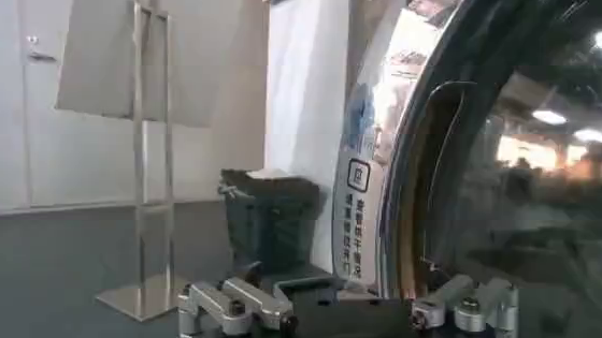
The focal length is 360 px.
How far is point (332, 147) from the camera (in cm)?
155.7
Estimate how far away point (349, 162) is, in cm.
27.7
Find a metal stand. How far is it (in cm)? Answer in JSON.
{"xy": [144, 299], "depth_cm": 124.8}
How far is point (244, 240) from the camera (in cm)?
164.3
